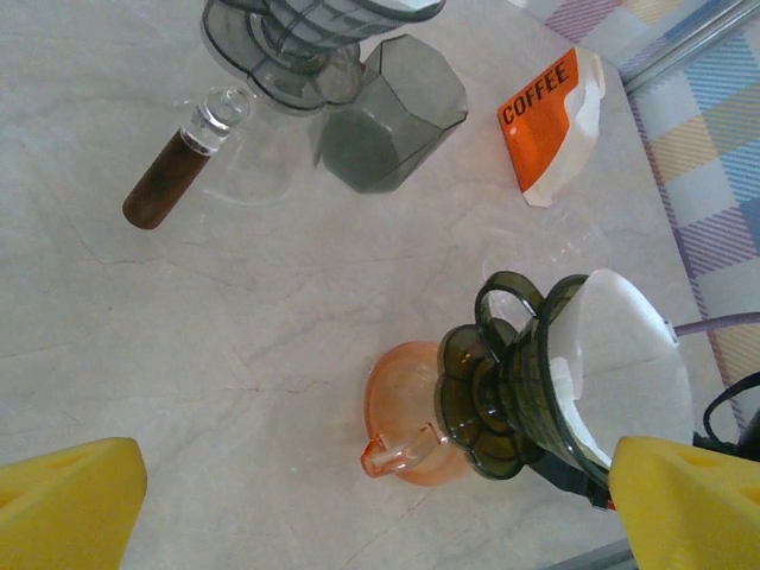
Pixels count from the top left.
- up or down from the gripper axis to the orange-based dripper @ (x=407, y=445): down
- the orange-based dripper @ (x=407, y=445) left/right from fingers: 2.0 centimetres right
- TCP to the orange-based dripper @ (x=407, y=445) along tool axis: 13.8 centimetres
